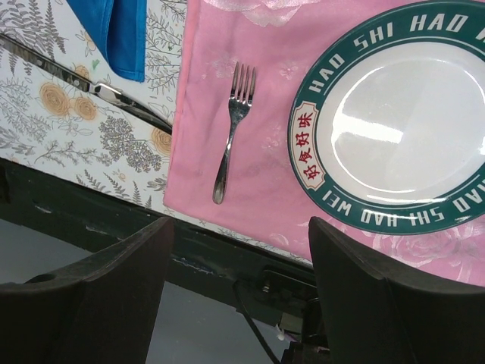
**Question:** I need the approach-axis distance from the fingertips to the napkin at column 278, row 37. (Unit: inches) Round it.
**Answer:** 7

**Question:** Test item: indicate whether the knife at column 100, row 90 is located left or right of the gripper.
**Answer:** left

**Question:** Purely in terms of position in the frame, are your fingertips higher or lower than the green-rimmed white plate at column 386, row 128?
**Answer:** lower

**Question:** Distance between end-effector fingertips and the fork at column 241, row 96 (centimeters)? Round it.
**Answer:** 17

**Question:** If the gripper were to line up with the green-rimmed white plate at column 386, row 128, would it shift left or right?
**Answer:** right

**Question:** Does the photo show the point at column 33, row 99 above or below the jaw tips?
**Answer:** above

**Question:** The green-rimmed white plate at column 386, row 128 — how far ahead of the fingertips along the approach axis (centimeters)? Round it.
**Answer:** 13

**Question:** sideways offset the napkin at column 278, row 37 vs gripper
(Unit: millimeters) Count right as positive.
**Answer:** +31

